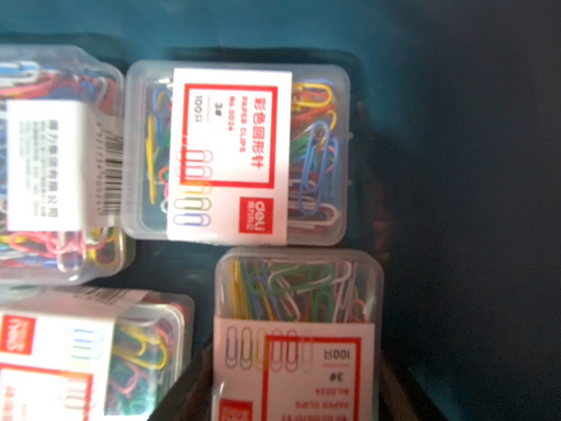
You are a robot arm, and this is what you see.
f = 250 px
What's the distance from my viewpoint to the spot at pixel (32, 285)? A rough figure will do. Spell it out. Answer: three inches
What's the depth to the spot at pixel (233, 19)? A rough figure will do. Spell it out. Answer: three inches
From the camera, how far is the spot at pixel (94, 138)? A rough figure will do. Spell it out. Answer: three inches
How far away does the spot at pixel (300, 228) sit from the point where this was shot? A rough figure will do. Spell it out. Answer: three inches
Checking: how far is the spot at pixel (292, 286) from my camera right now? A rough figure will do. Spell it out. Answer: three inches
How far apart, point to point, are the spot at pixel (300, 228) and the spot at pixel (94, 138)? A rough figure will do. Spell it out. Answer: three inches
